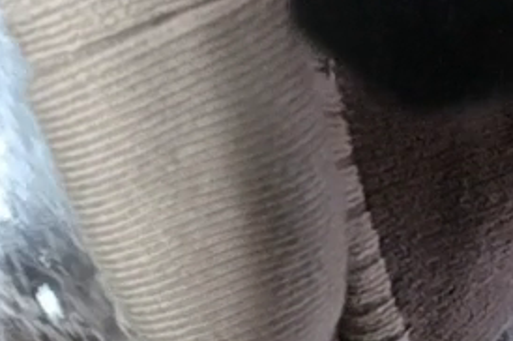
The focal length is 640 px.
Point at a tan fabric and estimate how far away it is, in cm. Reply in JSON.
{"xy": [175, 100], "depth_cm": 5.8}
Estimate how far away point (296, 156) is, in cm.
6.4
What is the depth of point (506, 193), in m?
0.090
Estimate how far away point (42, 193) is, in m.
0.093
